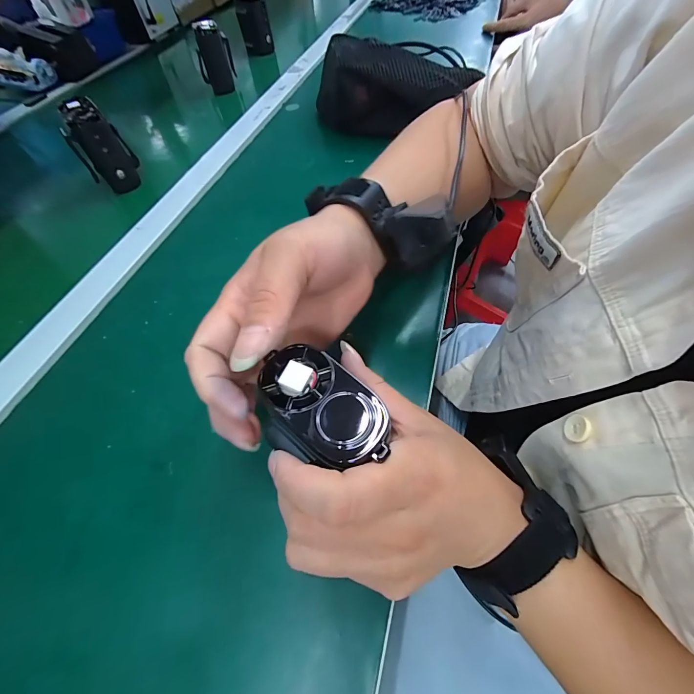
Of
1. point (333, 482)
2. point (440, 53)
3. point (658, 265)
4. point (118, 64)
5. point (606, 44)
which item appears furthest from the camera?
point (118, 64)

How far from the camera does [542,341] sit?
20.9 cm

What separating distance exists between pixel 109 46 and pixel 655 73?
0.964 meters

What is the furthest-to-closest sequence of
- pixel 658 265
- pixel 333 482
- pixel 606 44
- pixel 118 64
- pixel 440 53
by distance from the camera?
pixel 118 64 → pixel 440 53 → pixel 606 44 → pixel 658 265 → pixel 333 482

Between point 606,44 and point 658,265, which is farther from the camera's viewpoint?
point 606,44

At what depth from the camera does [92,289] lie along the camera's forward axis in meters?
0.323

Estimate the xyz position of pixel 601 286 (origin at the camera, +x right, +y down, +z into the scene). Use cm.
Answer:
(13.0, -3.1, 17.4)

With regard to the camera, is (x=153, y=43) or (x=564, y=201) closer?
(x=564, y=201)

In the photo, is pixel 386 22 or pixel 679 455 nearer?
pixel 679 455

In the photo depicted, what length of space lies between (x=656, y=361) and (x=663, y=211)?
2.63 inches

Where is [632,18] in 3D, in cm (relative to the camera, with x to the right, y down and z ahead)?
(14.7, -17.0, 17.6)

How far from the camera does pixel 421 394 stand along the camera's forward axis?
0.266 m

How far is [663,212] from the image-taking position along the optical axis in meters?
0.148

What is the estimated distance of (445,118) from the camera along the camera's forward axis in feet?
0.947

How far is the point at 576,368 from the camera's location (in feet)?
0.622

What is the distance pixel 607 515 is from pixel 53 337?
1.348ft

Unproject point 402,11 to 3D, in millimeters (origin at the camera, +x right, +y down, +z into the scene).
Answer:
(127, -766, 778)

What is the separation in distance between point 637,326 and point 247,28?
2.787 feet

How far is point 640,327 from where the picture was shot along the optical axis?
0.538ft

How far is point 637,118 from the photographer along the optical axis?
17.2cm

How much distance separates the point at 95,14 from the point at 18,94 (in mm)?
231

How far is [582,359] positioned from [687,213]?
0.256 ft

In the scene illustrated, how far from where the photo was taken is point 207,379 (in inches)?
6.17
